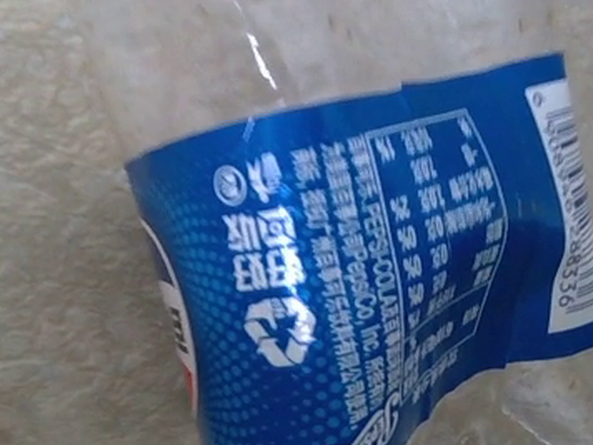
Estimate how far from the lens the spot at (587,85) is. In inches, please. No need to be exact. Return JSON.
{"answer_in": 5}
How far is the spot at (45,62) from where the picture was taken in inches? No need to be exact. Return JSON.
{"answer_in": 4}
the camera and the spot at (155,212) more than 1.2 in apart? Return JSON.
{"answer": true}
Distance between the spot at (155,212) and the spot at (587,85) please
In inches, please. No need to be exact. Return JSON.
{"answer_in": 4}
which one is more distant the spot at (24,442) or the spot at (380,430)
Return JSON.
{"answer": "spot at (24,442)"}
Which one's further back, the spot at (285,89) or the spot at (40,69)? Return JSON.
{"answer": "spot at (40,69)"}
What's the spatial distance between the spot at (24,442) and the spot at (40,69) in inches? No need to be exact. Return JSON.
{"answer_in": 2}
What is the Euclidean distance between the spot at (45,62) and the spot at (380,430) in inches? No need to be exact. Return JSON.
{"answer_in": 3}
